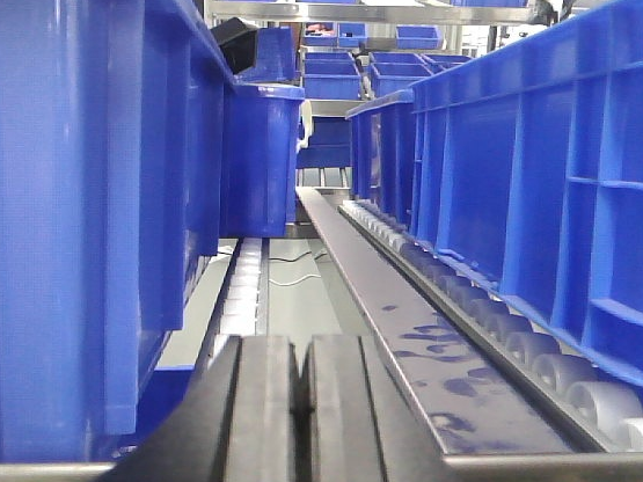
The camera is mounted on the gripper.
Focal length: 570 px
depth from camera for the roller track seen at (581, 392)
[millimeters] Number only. 269
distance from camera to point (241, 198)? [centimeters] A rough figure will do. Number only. 67
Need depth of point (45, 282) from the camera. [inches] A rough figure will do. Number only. 7
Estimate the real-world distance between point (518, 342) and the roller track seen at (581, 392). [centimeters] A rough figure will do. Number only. 6
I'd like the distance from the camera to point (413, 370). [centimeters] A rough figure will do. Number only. 29
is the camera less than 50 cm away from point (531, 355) Yep
